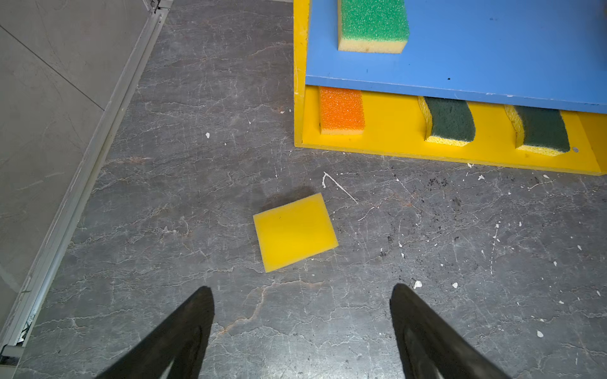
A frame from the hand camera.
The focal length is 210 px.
**A helper must lay a rope straight from the camera to one object. Which requires the shortest rope, the orange sponge at (342, 116) or the green sponge at (371, 21)?**
the green sponge

**Which half of the photo would a careless crop have to discard to lose the part of the blue board at (502, 51), right or left?**
right

**Starting at the camera, which would the arm touch after the longer straight move, the orange sponge at (342, 116) or the green sponge at (371, 21)?**
the orange sponge

**Suppose a robot drags the blue board at (502, 51) a little to the right. Relative to the image, is that away from the centre or toward the centre?**
away from the centre

